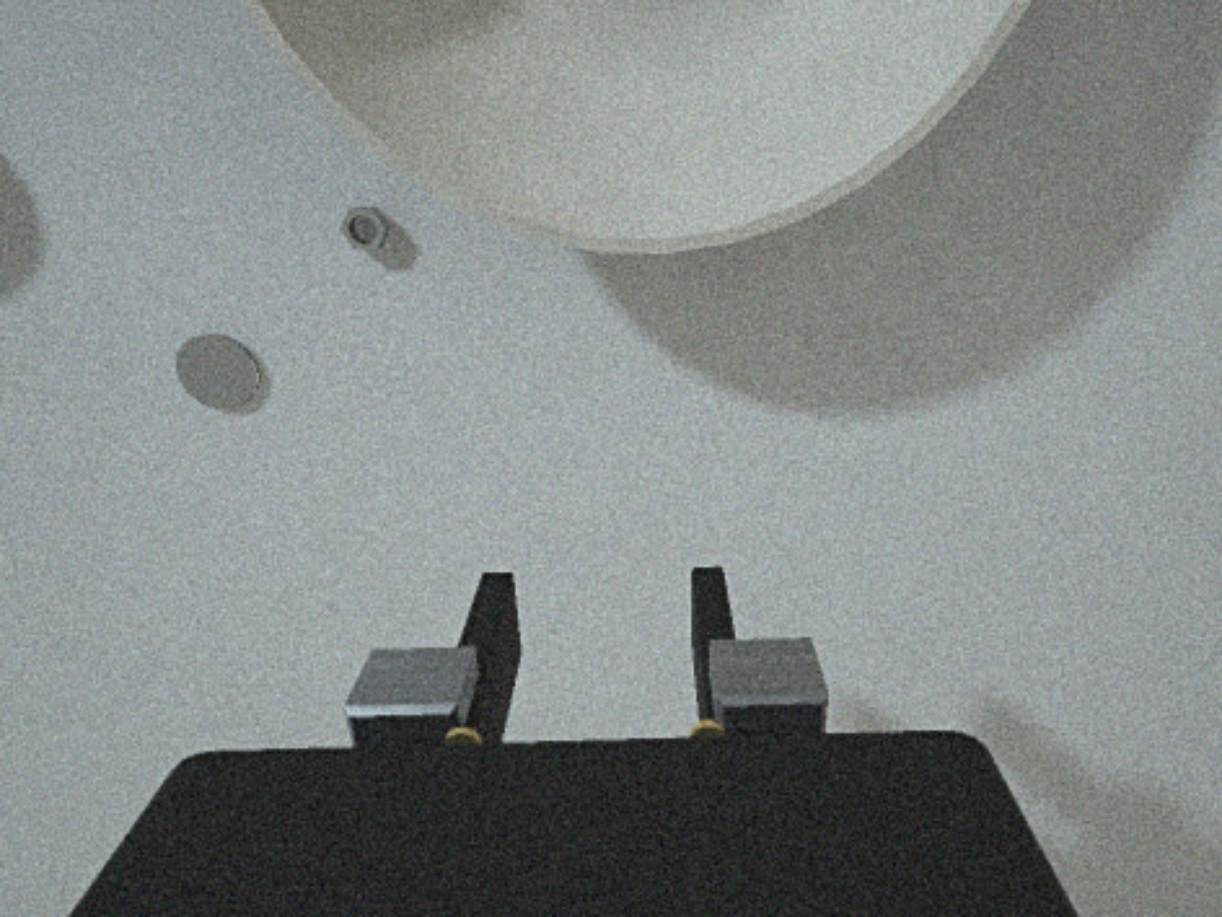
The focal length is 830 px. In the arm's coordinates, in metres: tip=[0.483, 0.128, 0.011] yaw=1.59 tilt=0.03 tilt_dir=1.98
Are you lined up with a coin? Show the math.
Coin: pixel (218, 371)
Going straight down, the gripper lands at: (608, 472)
Gap right in the image ≈ -0.101 m
Gap up in the image ≈ 0.034 m
Image right, in the arm's axes = (cos(yaw), sin(yaw)) = (cos(1.59), sin(1.59)) = (-0.019, 1.000)
Image up, in the arm's axes = (-sin(yaw), cos(yaw)) = (-1.000, -0.019)
Move = gap right × image right + gap up × image up = -0.101 × (-0.019, 1.000) + 0.034 × (-1.000, -0.019) = (-0.032, -0.102) m
Goal = tip + move = (0.483, 0.128) + (-0.032, -0.102) = (0.451, 0.026) m
Distance to move = √((-0.032)² + (-0.102)²) = 0.107 m
Lined up (within 0.02 m)? 0.107 ≥ 0.02, so no
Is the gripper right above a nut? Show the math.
Nut: pixel (353, 234)
Going straight down, the gripper lands at: (608, 472)
Gap right in the image ≈ -0.060 m
Gap up in the image ≈ 0.067 m
Image right, in the arm's axes = (cos(yaw), sin(yaw)) = (cos(1.59), sin(1.59)) = (-0.019, 1.000)
Image up, in the arm's axes = (-sin(yaw), cos(yaw)) = (-1.000, -0.019)
Move = gap right × image right + gap up × image up = -0.060 × (-0.019, 1.000) + 0.067 × (-1.000, -0.019) = (-0.066, -0.061) m
Goal = tip + move = (0.483, 0.128) + (-0.066, -0.061) = (0.417, 0.067) m
Distance to move = √((-0.066)² + (-0.061)²) = 0.090 m
Lined up (within 0.02 m)? 0.090 ≥ 0.02, so no
